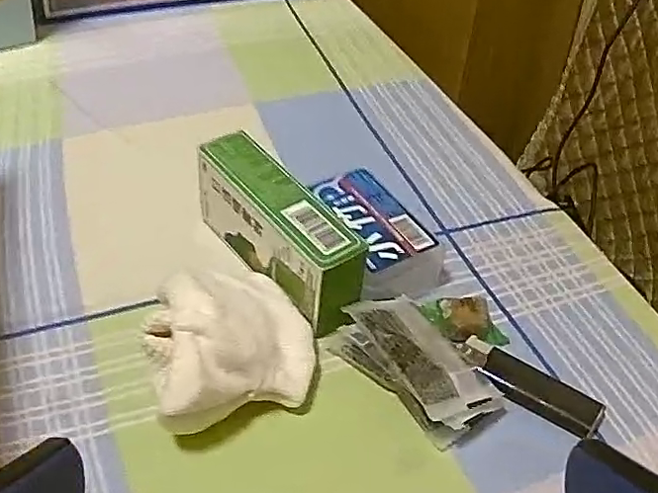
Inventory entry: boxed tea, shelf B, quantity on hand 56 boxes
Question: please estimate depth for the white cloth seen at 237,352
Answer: Estimated at 32.8 centimetres.

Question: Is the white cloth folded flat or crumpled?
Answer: It is crumpled into a loose bundle.

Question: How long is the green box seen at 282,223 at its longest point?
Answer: About 12.2 centimetres.

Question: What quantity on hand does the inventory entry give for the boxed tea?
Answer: 56 boxes

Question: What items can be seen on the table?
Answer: There is a green and white box, a blue and white package, a crumpled white cloth, some flat clear packets, a small green-wrapped item and a slim black object with a metal end.

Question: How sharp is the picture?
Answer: Somewhat soft and grainy

